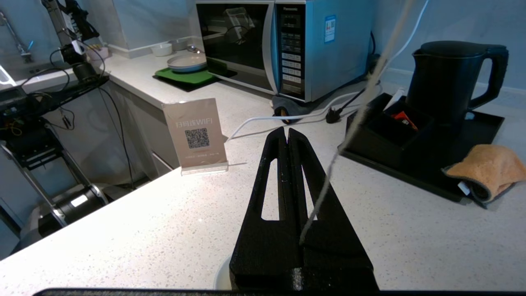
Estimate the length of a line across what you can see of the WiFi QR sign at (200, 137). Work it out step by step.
Actual span ≈ 4.4 cm
Edges: (187, 139), (208, 137)
Span in pixels = √((208 - 187)² + (139 - 137)²) = 21 px
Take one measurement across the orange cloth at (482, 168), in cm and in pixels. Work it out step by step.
Actual span ≈ 9.2 cm
Edges: (470, 150), (501, 194)
Span in pixels = √((501 - 470)² + (194 - 150)²) = 54 px
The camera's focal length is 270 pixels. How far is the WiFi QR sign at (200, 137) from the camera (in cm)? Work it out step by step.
Distance from the camera = focal length · actual span / span in pixels = 270 · 4.4 / 21 = 56.6 cm
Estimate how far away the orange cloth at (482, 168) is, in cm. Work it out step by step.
Distance from the camera = focal length · actual span / span in pixels = 270 · 9.2 / 54 = 46.0 cm
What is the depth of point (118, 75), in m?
1.23
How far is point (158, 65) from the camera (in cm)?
129.2
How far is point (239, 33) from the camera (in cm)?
79.9
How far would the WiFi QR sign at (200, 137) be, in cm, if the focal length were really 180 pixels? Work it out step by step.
Distance from the camera = focal length · actual span / span in pixels = 180 · 4.4 / 21 = 37.7 cm
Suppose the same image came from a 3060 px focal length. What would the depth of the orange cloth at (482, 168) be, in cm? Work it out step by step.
Distance from the camera = focal length · actual span / span in pixels = 3060 · 9.2 / 54 = 521.3 cm
